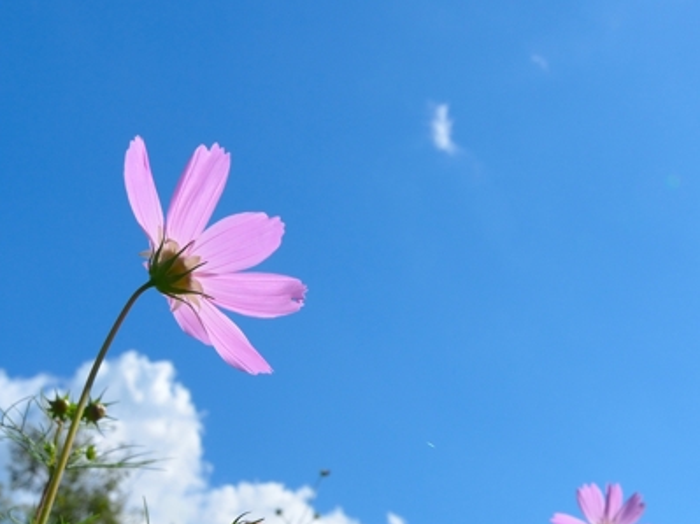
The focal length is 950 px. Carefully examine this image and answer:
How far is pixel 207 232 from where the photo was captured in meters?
0.80

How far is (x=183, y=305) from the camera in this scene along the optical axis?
2.69ft

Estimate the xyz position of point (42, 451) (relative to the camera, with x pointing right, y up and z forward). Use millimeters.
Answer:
(-334, -213, 1133)

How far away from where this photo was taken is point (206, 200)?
0.81m

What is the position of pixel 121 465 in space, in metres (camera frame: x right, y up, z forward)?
(-0.22, -0.21, 1.01)

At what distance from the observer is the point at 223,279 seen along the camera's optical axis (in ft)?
2.70

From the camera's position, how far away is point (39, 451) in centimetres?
113

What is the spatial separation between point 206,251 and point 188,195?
0.15 feet

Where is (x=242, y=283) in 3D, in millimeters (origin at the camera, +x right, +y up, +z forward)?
(-86, -19, 837)

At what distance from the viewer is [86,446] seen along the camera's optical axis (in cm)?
113

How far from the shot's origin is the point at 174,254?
0.79 meters

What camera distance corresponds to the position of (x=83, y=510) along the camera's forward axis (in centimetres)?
678

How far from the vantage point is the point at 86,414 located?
3.29ft
